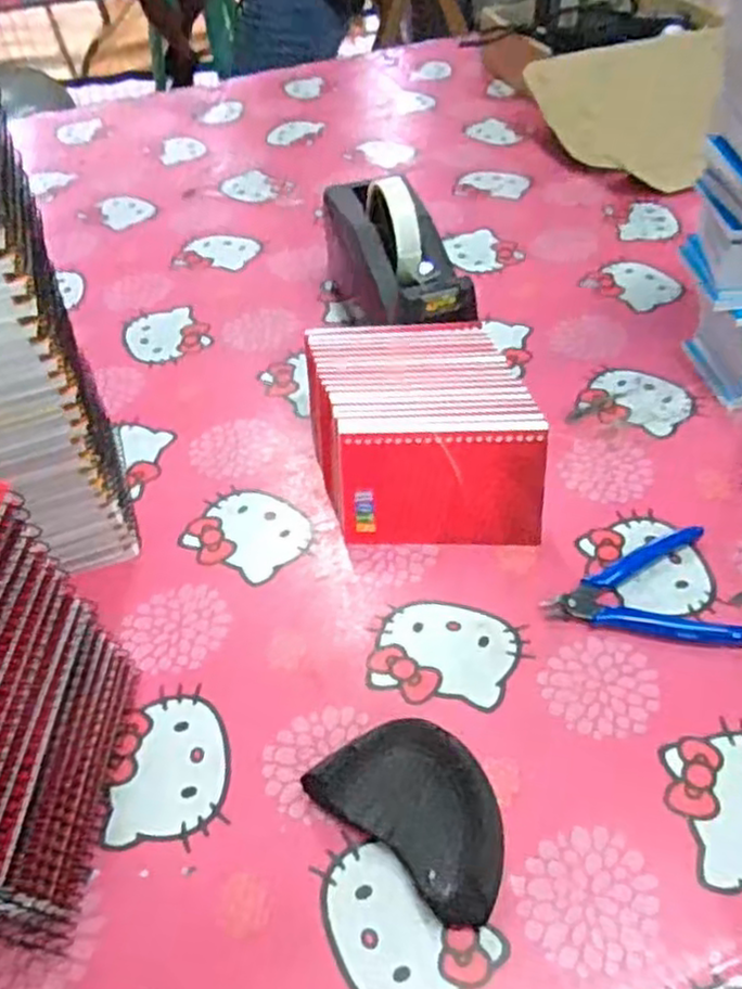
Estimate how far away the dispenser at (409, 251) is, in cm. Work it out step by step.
Opposite edges: (331, 282), (473, 282)
True size ≈ 11.8 cm
Apparent size = 473 − 331 = 142 px
Focal length ≈ 760 px
Depth = focal length × true size / apparent size = 760 × 11.8 / 142 = 63.2 cm
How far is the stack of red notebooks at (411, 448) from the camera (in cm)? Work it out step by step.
Opposite edges: (313, 435), (548, 435)
True size ≈ 16.4 cm
Apparent size = 548 − 313 = 235 px
Depth = focal length × true size / apparent size = 760 × 16.4 / 235 = 53.0 cm
